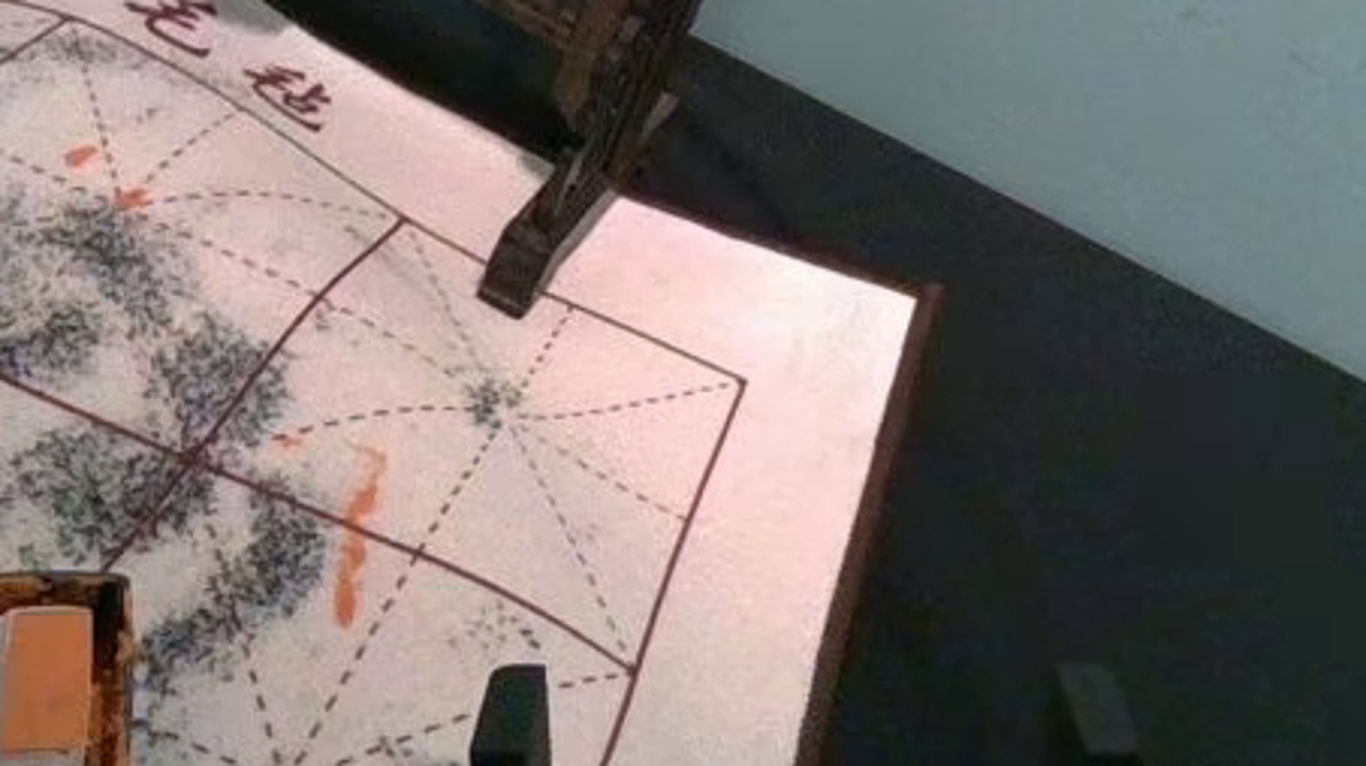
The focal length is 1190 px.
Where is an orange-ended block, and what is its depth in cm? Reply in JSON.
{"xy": [49, 655], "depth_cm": 16.3}
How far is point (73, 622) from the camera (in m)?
0.167
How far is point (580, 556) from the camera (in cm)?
26.1
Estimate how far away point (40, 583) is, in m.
0.169
